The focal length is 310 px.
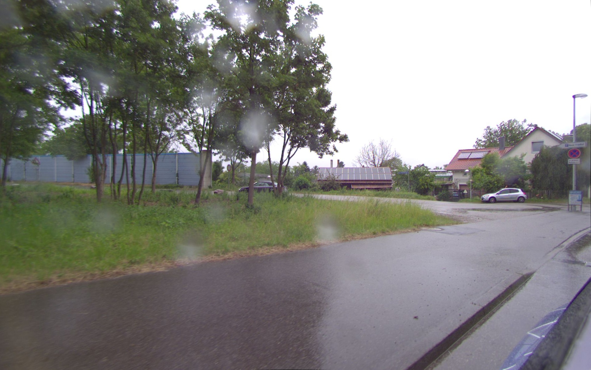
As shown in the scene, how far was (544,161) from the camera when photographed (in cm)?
3357

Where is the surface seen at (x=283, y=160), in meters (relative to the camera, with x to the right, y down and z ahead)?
(-0.55, -1.46, 21.65)

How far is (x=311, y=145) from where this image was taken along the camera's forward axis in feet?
60.8

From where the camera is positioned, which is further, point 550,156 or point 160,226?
point 550,156

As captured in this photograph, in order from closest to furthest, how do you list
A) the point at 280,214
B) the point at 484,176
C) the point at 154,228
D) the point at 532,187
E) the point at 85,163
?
the point at 154,228
the point at 280,214
the point at 532,187
the point at 484,176
the point at 85,163

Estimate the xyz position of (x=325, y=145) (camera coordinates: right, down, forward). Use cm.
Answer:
(212, -218, 1896)

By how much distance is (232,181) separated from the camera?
3824 cm

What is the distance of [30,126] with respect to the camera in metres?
22.6

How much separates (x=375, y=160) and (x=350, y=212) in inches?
1566

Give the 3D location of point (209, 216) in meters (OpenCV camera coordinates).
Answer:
(-2.24, 0.93, 8.38)

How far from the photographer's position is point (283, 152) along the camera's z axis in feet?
70.7

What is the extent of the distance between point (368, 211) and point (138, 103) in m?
8.74

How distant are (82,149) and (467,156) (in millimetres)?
56837

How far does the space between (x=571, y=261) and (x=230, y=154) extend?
30367 millimetres

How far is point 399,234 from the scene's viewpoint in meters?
8.33

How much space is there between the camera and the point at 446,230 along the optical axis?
30.5 ft

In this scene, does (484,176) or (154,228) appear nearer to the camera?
(154,228)

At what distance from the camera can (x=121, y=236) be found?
5.96 m

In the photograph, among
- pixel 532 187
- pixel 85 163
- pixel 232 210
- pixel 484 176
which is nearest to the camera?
pixel 232 210

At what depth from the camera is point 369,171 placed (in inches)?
1685

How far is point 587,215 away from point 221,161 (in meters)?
34.0

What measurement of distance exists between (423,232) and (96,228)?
8222mm

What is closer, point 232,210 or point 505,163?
point 232,210
